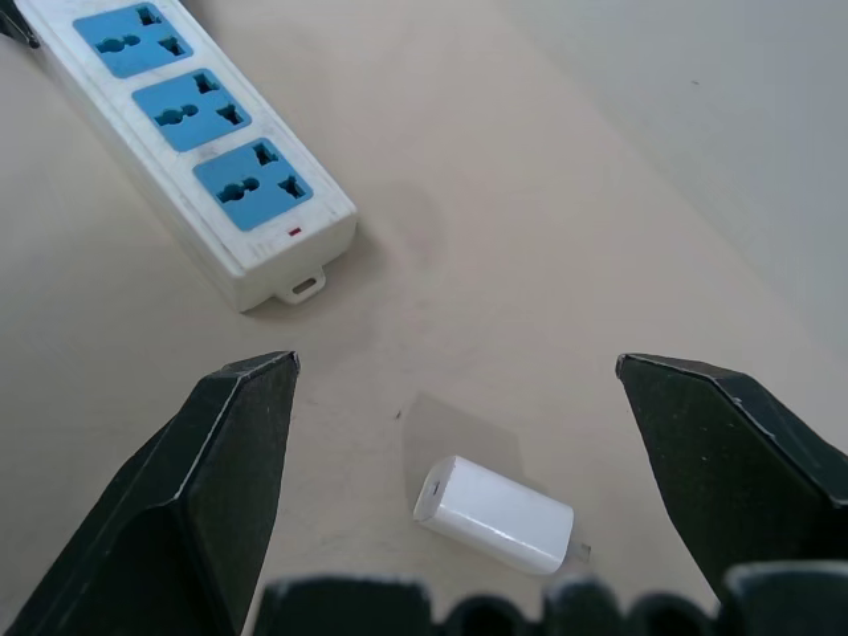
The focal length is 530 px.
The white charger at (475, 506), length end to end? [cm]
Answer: 5.4 cm
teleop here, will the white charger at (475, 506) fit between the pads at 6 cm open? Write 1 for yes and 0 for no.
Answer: 1
